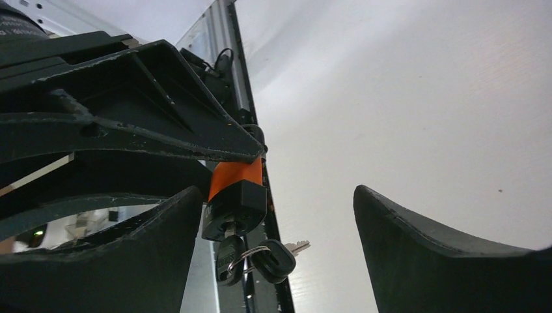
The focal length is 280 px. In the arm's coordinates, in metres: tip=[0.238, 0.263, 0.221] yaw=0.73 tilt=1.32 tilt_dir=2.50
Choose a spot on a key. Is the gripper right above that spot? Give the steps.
Key: at (230, 250)
Spot straight below the gripper: (276, 190)
Error right in the picture: about -0.017 m
Error up in the picture: about -0.031 m
Picture right, in the arm's axes = (cos(yaw), sin(yaw)) = (cos(0.73), sin(0.73)) = (0.745, 0.667)
Picture up, in the arm's axes = (-sin(yaw), cos(yaw)) = (-0.667, 0.745)
Move = error right * picture right + error up * picture up = -0.017 * (0.745, 0.667) + (-0.031) * (-0.667, 0.745) = (0.008, -0.034) m
Target = tip + move = (0.238, 0.263) + (0.008, -0.034) = (0.246, 0.229) m
Distance to move = sqrt(0.008^2 + (-0.034)^2) = 0.035 m
Lined up (within 0.02 m)? 0.035 >= 0.02, so no
